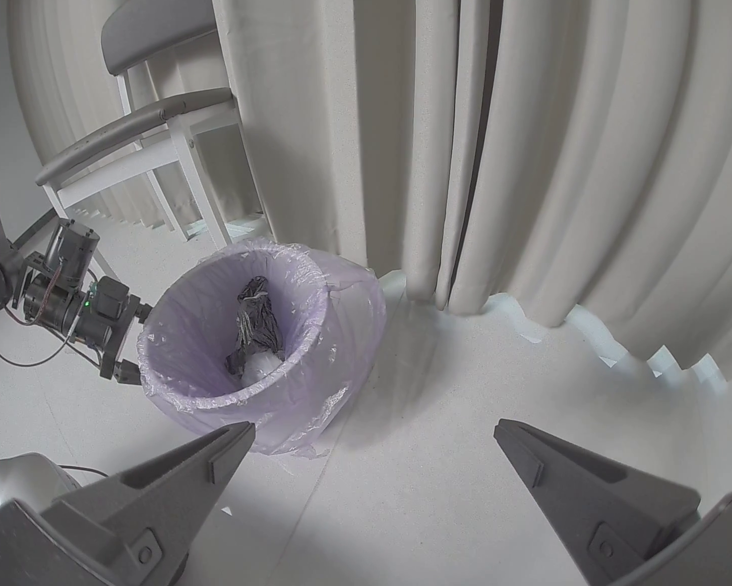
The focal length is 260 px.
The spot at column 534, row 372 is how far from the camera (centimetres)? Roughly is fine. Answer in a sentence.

The spot at column 534, row 372 sits 45 centimetres from the camera.

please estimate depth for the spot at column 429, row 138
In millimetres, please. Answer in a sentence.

The spot at column 429, row 138 appears at a camera distance of 322 millimetres.

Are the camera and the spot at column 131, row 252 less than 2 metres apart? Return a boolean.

true

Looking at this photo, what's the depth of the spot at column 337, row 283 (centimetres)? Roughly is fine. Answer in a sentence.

The spot at column 337, row 283 lies at roughly 30 centimetres from the camera.

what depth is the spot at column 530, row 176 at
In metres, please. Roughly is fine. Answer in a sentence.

The depth of the spot at column 530, row 176 is 0.33 metres.

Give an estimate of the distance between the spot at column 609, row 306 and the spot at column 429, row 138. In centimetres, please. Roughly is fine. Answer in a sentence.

A string stretched from the spot at column 609, row 306 to the spot at column 429, row 138 would measure 52 centimetres.

